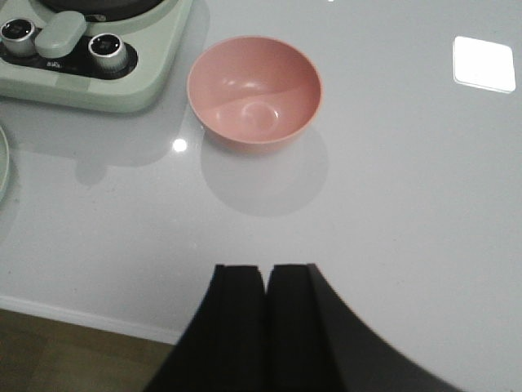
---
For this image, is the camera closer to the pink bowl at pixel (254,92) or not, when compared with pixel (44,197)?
no

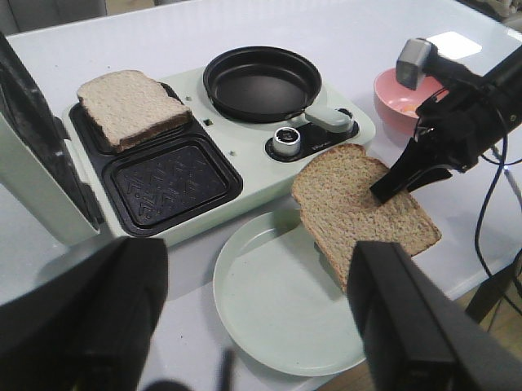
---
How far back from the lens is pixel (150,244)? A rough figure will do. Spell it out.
eleven centimetres

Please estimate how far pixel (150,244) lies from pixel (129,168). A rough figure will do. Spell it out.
thirty-eight centimetres

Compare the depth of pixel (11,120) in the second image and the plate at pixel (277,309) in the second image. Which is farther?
the plate at pixel (277,309) in the second image

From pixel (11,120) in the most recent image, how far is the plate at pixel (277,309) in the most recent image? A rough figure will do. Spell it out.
twenty-nine centimetres

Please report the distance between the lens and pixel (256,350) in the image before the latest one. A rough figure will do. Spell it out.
eight centimetres

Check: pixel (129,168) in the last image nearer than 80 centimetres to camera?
yes

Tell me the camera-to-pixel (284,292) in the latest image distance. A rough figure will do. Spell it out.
forty-two centimetres

